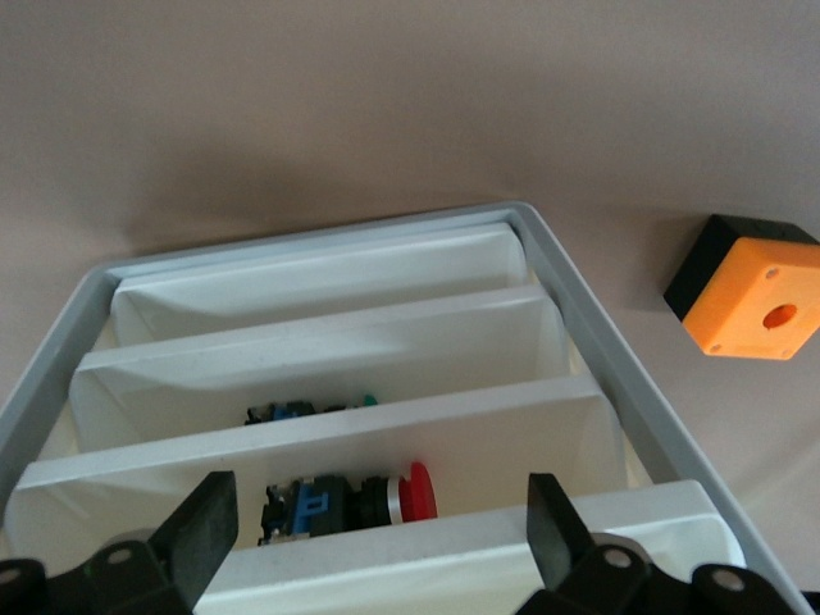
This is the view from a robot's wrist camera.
> How far forward along the approach axis does the red-capped push-button located at x=352, y=500 sit relative to the gripper's fingertips (cm)? Number only.
6
> Should you shift left or right to be lined up with the red-capped push-button located at x=352, y=500?
left
